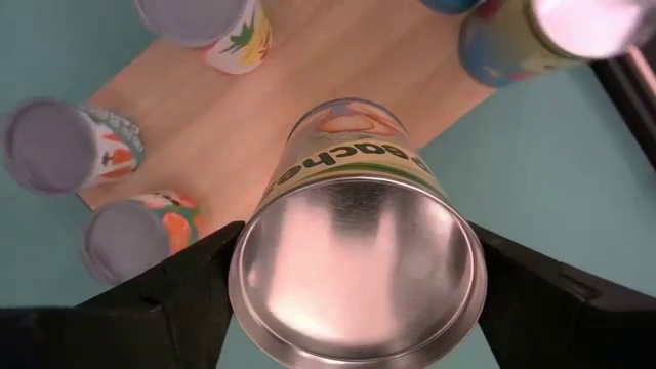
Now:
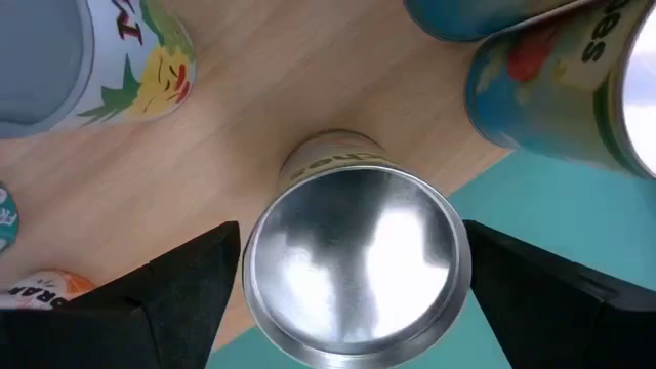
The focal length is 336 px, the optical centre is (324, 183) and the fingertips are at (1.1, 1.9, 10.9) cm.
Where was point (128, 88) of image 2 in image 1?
[250, 31]
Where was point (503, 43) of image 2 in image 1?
[480, 7]
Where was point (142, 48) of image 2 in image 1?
[259, 8]
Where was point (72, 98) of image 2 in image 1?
[231, 25]
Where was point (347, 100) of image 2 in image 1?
[368, 62]
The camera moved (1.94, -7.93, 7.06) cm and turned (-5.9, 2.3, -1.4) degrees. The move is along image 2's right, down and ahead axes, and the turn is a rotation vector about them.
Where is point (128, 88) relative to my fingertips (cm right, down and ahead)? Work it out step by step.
Match in image 1: (250, 31)
Lens distortion: small
Corrected for the turn = (250, 31) rotated by (5.9, -2.3, 1.4) degrees = (236, -17)
Parallax in x = 236 - 128 = 108 px
Pixels from centre = 236 - 324 = -88 px
Depth = (focal length · move right - pixels from centre · move ahead) / parallax = (336 · 1.94 - (-88) · 7.06) / 108 = (651.84 - (-621.28)) / 108 = 1273.12 / 108 = 11.8 cm
Right of the camera = (x - centre x) · depth / focal length = (128 - 324) · 11.8 / 336 = -6.9 cm
Down from the camera = (y - centre y) · depth / focal length = (88 - 183) · 11.8 / 336 = -3.3 cm
From the fingertips = (right, down, depth) - fingertips = (-6.9, -3.3, 11.8) - (1.1, 1.9, 10.9) = (-8.0, -5.2, 0.9) cm
Is that point where the fingertips would close? no
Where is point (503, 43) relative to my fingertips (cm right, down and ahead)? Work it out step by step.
Match in image 1: (480, 7)
Lens distortion: small
Corrected for the turn = (480, 7) rotated by (5.9, -2.3, 1.4) degrees = (478, -32)
Parallax in y = -32 - 43 = -75 px
Pixels from centre = -32 - 183 = -215 px
Depth = (focal length · move down - pixels from centre · move ahead) / parallax = (336 · (-7.93) - (-215) · 7.06) / (-75) = (-2664.48 - (-1517.9)) / (-75) = -1146.58 / (-75) = 15.3 cm
Right of the camera = (x - centre x) · depth / focal length = (503 - 324) · 15.3 / 336 = 8.2 cm
Down from the camera = (y - centre y) · depth / focal length = (43 - 183) · 15.3 / 336 = -6.4 cm
From the fingertips = (right, down, depth) - fingertips = (8.2, -6.4, 15.3) - (1.1, 1.9, 10.9) = (7.1, -8.3, 4.4) cm
Is that point where the fingertips would close? no
